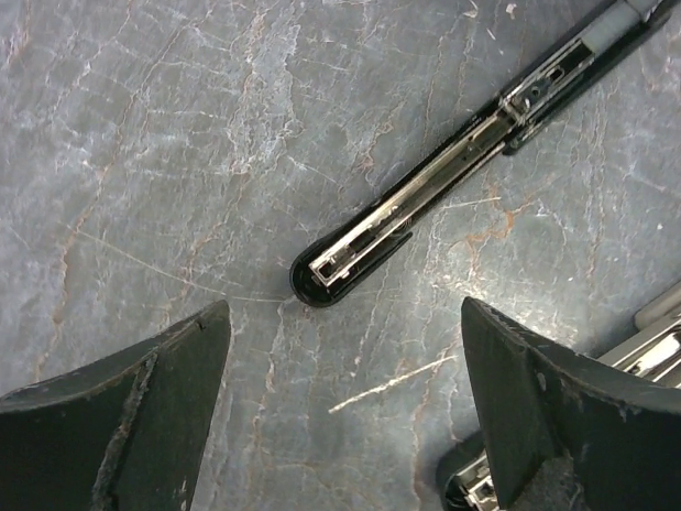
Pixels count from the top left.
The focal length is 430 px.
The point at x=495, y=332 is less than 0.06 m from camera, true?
Nope
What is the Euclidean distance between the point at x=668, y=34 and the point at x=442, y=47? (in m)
About 0.144 m
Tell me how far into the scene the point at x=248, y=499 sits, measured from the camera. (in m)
About 0.201 m
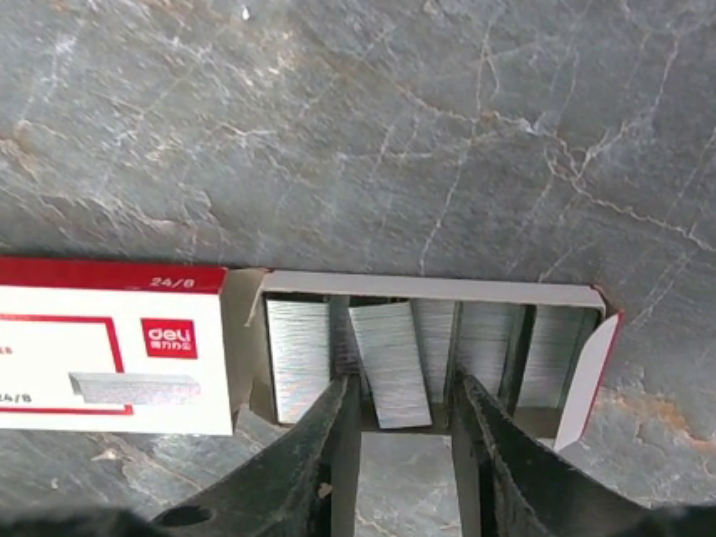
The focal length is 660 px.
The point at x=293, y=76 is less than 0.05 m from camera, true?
Nope
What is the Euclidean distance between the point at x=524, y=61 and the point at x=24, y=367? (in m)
About 0.113 m
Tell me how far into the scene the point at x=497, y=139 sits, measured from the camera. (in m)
About 0.115 m
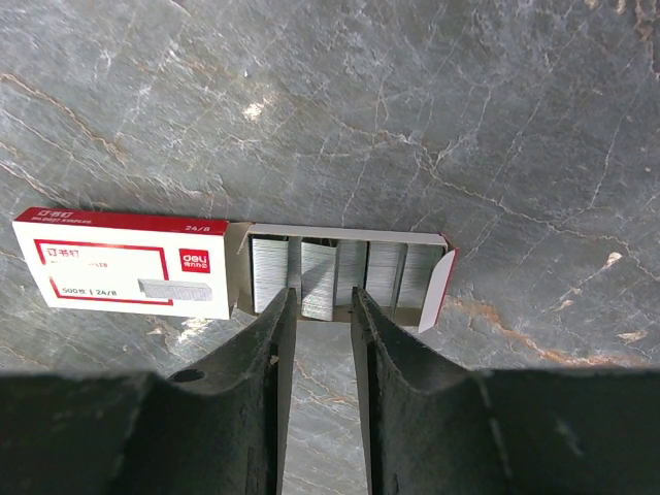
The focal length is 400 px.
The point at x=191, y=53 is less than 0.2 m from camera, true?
Yep
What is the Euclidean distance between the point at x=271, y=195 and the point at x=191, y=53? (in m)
About 0.048 m
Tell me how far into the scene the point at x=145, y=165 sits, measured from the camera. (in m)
About 0.131 m
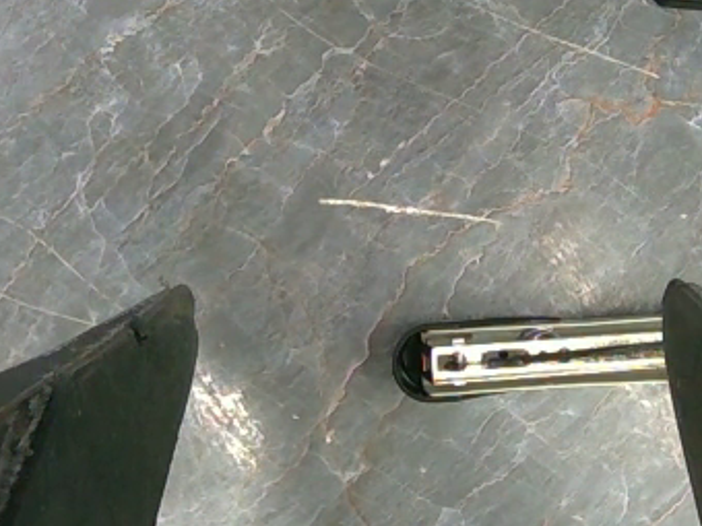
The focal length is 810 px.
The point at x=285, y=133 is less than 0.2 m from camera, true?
Nope
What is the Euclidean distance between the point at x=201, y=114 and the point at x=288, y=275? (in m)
About 0.067 m
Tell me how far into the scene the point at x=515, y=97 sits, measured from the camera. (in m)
About 0.308 m
